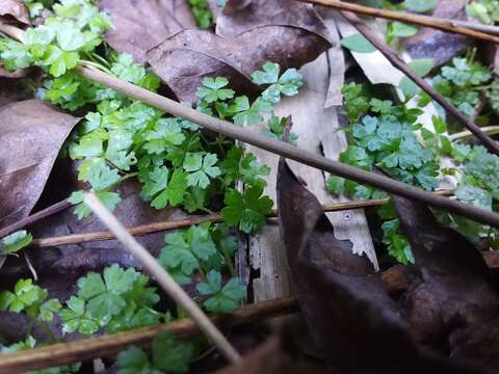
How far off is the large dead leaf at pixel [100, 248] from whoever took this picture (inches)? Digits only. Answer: 12.0
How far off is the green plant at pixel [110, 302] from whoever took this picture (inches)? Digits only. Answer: 10.8
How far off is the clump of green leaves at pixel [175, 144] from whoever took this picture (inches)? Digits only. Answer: 12.5
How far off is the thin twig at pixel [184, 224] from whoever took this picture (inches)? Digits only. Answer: 12.1
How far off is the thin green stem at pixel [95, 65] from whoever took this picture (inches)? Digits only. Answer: 13.5
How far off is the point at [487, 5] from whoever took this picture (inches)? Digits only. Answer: 16.0
